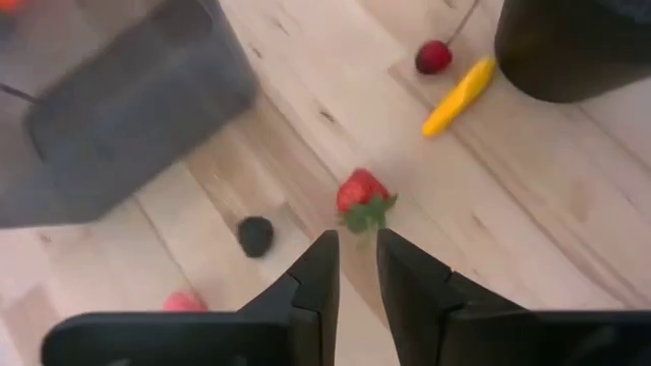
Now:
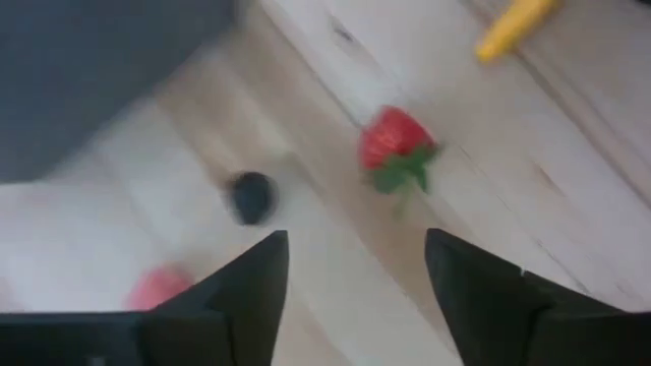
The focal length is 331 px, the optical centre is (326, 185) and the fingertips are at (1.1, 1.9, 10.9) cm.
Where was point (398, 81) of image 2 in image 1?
[366, 150]
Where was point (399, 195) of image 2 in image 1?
[364, 235]
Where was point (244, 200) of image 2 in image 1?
[251, 238]
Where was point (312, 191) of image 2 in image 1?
[302, 232]
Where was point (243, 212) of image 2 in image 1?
[250, 247]
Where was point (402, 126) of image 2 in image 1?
[367, 182]
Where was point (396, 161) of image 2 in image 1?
[363, 209]
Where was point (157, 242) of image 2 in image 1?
[180, 271]
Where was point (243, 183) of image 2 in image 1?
[251, 224]
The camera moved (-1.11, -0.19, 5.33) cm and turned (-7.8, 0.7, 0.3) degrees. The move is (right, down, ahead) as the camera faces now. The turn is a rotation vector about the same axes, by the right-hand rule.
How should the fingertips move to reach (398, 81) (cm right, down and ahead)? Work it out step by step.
Same point in image 1: (366, 150)
Lens distortion: small
Without the rotation = (366, 150) rotated by (7.8, -0.7, -0.3) degrees = (363, 103)
Shift in x = 363 − 398 = -35 px
Pixels from centre = 363 − 326 = 37 px
Depth = (focal length × move right − pixels from centre × move ahead) / shift = (331 × (-1.11) − 37 × 5.33) / (-35) = (-367.41 − 197.21) / (-35) = -564.62 / (-35) = 16.1 cm
Right of the camera = (x − centre x) × depth / focal length = (398 − 326) × 16.1 / 331 = 3.5 cm
Down from the camera = (y − centre y) × depth / focal length = (81 − 185) × 16.1 / 331 = -5.1 cm
Offset = (right, down, depth) − fingertips = (3.5, -5.1, 16.1) − (1.1, 1.9, 10.9) = (2.4, -7.0, 5.2) cm
Is that point where the fingertips would close? no
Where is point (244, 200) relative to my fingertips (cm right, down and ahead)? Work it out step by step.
Same point in image 1: (251, 238)
Lens distortion: small
Without the rotation = (251, 238) rotated by (7.8, -0.7, -0.3) degrees = (248, 193)
Shift in y = 193 − 200 = -7 px, too small to triangulate
Depth by eye ≈ 15.6 cm
Right of the camera = (x − centre x) × depth / focal length = (244 − 326) × 15.6 / 331 = -3.9 cm
Down from the camera = (y − centre y) × depth / focal length = (200 − 185) × 15.6 / 331 = 0.7 cm
Offset = (right, down, depth) − fingertips = (-3.9, 0.7, 15.6) − (1.1, 1.9, 10.9) = (-5.0, -1.2, 4.7) cm
Is that point where the fingertips would close? no
